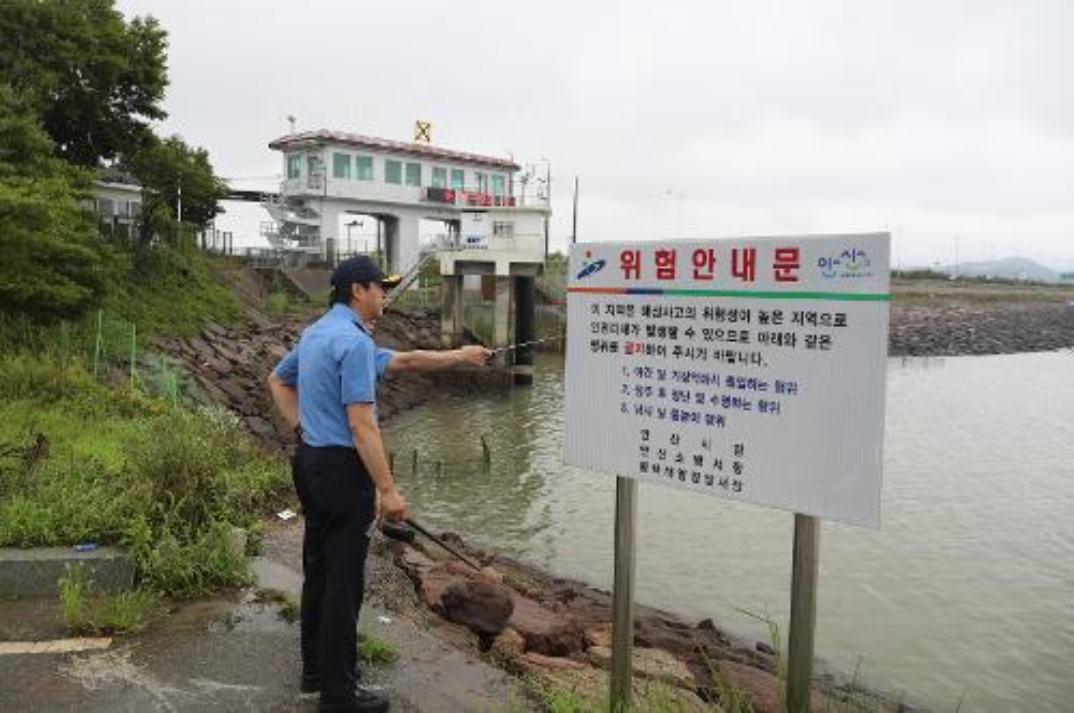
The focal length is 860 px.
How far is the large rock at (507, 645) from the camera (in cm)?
509.4
